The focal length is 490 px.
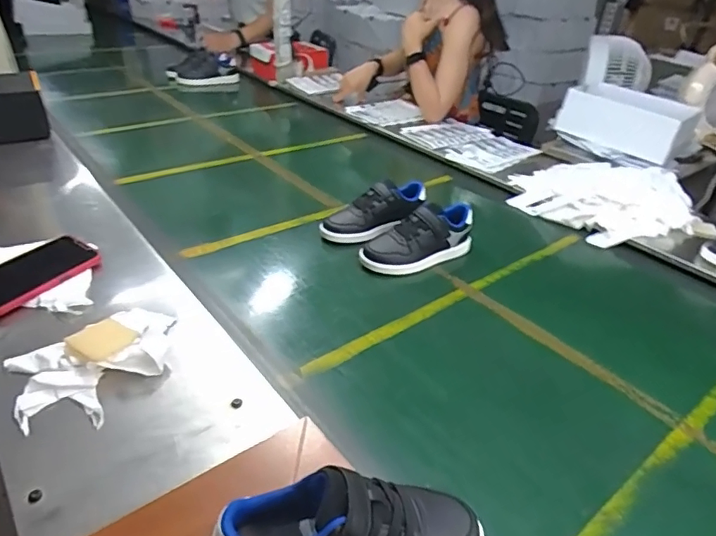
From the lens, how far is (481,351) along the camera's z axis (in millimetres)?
699

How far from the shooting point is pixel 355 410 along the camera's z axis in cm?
60.5

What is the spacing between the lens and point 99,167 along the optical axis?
55.30 inches

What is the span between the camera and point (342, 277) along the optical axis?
86.7cm

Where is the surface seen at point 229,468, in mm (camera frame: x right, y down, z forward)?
(-127, 199, 485)

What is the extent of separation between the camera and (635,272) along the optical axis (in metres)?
1.027

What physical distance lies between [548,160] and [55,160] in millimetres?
1245

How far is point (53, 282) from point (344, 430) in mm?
466

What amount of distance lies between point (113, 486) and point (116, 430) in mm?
70

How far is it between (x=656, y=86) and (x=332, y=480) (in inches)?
72.75

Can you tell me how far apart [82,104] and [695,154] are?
1.824m

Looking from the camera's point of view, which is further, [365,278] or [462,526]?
[365,278]

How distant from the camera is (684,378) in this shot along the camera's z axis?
41.39 inches

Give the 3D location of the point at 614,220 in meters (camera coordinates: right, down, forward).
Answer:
(0.534, -0.099, 1.036)

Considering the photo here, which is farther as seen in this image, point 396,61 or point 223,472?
point 396,61

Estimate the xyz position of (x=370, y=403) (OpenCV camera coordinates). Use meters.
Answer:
(0.016, 0.168, 0.612)

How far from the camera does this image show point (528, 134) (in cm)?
180.6

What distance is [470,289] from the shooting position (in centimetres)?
82.9

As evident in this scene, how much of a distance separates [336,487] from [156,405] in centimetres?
28.6

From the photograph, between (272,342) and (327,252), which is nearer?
(272,342)

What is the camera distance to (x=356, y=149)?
1487 mm

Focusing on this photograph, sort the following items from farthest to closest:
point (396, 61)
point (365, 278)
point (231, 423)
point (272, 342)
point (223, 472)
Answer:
1. point (396, 61)
2. point (365, 278)
3. point (272, 342)
4. point (231, 423)
5. point (223, 472)

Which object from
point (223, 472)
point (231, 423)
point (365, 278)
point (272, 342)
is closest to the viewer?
point (223, 472)
